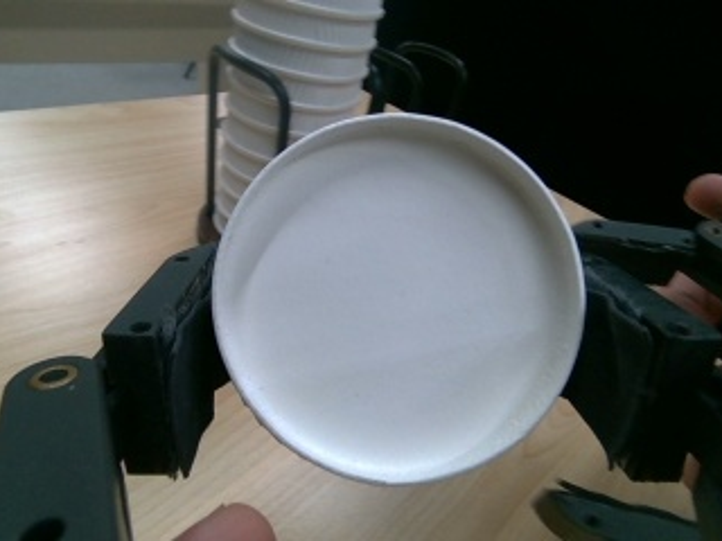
How far into the scene is the spot at pixel (64, 188), counting from the camera? Tell me briefly.
33.4 cm, roughly.
How far is the paper cup at pixel (400, 296) located from the spot at pixel (122, 291)? Tell me briefly.
approx 22.9 cm
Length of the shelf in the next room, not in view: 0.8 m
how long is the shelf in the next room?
The shelf in the next room is 0.8 m long.
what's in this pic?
A dark gripper is holding a white paper cup, its round end facing the camera, over a light wood table with a stack of similar cups behind it.
Camera distance of the paper cup at pixel (400, 296)? Tell me briefly.
9.1 cm or so.
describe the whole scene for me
Two dark gripper jaws hold a white cup in the middle of the view, with its round end toward the camera. Behind it, a stack of white cups stands in a dark wire holder on a light wood table. Bits of someone's fingers show at the edges, and the upper right background is very dark.
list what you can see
white paper cups, dark wire holder, gripper jaws, wood table, fingertips
